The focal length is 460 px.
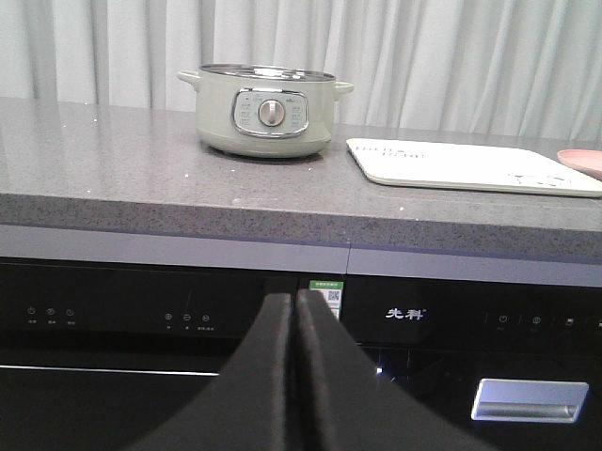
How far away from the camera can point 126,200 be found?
553 millimetres

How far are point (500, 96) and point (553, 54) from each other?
0.14 m

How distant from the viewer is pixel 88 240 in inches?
22.51

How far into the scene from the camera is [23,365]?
2.022 feet

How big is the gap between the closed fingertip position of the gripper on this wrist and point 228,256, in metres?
0.48

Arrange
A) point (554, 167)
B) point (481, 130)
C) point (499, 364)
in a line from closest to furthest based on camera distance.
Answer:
point (499, 364) → point (554, 167) → point (481, 130)

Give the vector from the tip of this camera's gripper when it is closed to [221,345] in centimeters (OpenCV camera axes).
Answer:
(-9.3, 16.0, 51.5)

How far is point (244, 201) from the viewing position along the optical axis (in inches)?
22.78

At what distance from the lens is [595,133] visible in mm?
1188

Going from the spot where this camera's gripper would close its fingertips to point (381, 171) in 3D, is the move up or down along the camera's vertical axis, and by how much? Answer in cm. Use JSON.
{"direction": "up", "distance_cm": 8.3}

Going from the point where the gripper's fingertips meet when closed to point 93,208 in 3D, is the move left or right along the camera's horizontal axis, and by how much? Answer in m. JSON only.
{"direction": "left", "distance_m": 0.233}

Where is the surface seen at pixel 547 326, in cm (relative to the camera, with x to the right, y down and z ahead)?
(35.3, 16.6, 64.2)

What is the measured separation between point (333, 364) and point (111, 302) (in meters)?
0.58

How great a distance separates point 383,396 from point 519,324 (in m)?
0.66

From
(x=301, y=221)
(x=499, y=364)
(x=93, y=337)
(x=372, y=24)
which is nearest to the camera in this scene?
(x=301, y=221)

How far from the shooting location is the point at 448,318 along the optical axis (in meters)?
0.63

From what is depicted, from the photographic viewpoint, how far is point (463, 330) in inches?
25.23

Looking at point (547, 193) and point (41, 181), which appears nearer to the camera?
point (41, 181)

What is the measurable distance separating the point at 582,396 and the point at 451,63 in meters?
0.75

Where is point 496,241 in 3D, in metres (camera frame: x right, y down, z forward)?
(0.254, 0.044, 0.577)

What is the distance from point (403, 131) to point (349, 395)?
1102 mm

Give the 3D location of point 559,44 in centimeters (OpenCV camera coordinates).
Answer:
(64.6, -38.8, 112.3)

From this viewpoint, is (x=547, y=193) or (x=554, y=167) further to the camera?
(x=554, y=167)

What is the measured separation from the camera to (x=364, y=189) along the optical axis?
2.165 feet

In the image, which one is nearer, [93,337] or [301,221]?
[301,221]

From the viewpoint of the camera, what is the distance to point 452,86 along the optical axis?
1.15 metres

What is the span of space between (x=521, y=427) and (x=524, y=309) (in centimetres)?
20.9
